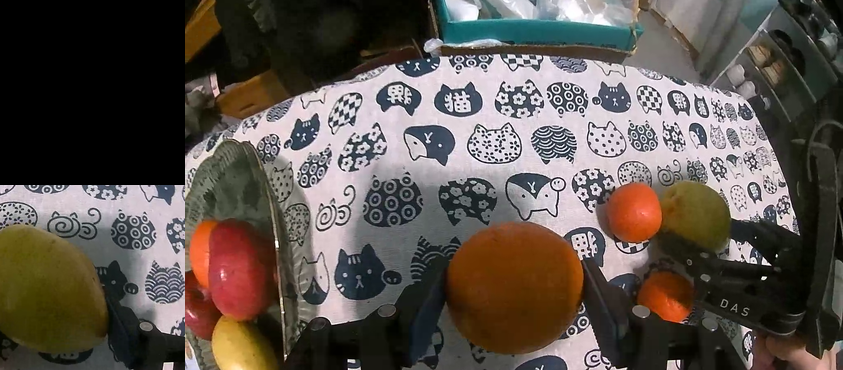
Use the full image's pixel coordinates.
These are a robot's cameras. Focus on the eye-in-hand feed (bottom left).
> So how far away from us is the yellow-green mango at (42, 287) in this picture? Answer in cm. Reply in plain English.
It's roughly 7.7 centimeters from the lens.
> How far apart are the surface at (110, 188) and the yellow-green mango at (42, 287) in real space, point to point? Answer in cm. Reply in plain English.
Looks like 11.4 centimeters.
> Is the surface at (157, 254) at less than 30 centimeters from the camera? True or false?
true
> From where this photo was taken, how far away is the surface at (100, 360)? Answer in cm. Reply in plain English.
Somewhere near 13.0 centimeters.
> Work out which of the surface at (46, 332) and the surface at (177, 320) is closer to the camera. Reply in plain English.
The surface at (46, 332) sits closer.
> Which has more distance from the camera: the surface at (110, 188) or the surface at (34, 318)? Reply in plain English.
The surface at (110, 188), it's more distant.
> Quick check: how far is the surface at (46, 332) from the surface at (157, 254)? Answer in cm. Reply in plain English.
About 11.0 centimeters, straight-line.
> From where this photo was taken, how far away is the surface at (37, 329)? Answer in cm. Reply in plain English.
Depth: 8.2 centimeters.
